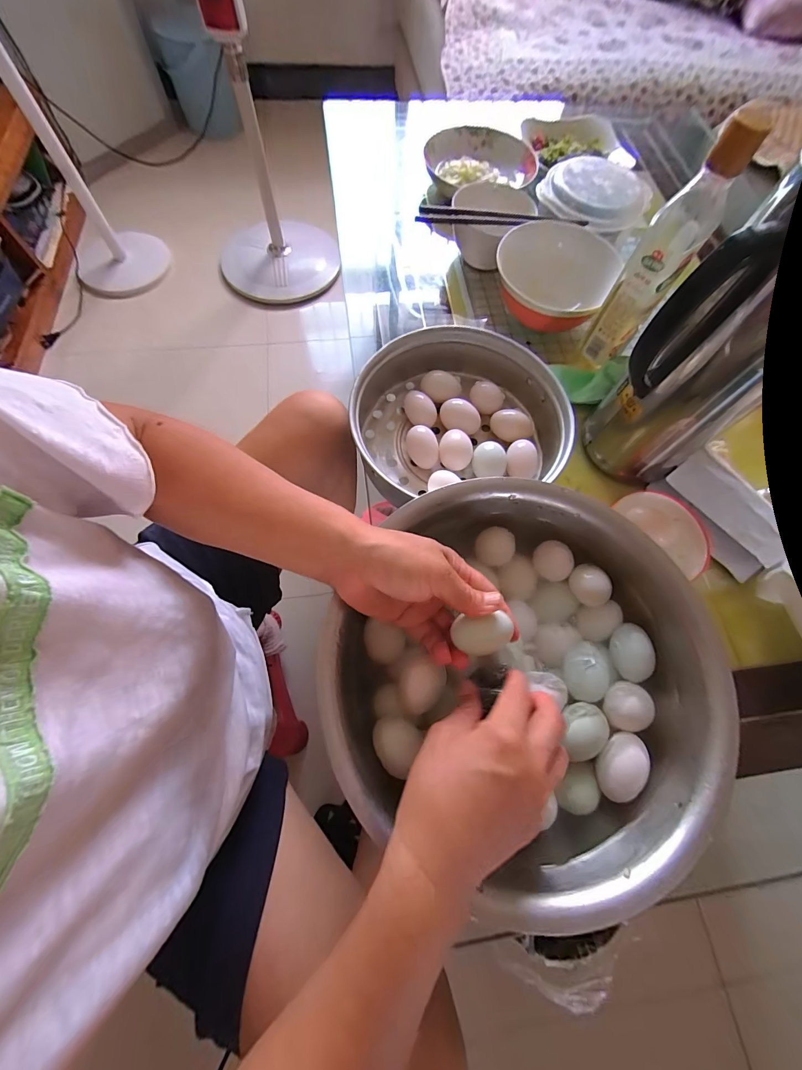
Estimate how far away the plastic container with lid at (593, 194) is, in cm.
56.3
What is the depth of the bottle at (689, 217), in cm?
40.7
